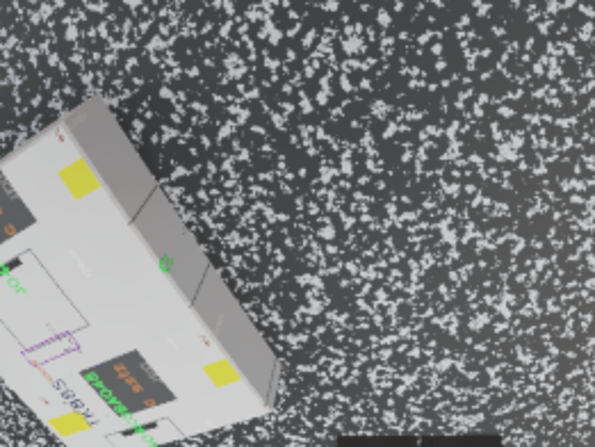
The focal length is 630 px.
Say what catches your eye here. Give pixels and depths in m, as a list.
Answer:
- box (92, 293): 0.159 m

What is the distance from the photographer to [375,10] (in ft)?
0.452

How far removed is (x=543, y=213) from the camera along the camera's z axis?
15.6 cm

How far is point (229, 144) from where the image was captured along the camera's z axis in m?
0.159

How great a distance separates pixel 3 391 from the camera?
217 millimetres

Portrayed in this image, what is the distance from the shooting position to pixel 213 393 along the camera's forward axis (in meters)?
0.172

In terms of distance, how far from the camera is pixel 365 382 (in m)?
0.192
